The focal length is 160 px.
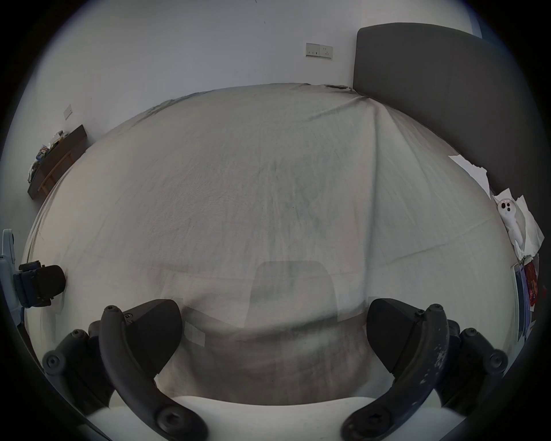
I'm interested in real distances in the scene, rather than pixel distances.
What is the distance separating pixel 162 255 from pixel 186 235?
25 mm

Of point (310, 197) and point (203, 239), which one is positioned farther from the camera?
point (310, 197)

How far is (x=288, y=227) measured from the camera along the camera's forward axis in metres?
0.114

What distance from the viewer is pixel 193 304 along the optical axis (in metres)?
0.082

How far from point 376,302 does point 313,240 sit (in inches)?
2.22

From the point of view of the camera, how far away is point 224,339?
68 mm

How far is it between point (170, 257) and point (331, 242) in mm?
114

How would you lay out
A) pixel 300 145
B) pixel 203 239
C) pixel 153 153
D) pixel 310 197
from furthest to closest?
1. pixel 153 153
2. pixel 300 145
3. pixel 310 197
4. pixel 203 239

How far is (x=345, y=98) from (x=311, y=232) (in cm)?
64.1

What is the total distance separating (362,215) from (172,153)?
26.1 cm

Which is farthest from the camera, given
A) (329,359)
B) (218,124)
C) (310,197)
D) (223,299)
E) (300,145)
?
(218,124)

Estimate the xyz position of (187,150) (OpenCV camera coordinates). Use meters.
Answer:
(-0.128, -0.102, 0.201)

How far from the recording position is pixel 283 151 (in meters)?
0.180

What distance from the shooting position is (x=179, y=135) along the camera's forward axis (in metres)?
0.250

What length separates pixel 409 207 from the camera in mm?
123

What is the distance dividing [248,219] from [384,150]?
8.61 inches

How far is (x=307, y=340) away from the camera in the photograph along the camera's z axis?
0.219 feet

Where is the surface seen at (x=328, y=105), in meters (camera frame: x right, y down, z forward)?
(0.140, -0.304, 0.346)

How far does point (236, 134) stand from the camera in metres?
0.222

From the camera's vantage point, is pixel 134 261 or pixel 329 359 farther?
pixel 134 261

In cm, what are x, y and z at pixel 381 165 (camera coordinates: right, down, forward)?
(12.9, -6.8, 16.5)

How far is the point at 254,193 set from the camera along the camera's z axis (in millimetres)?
136
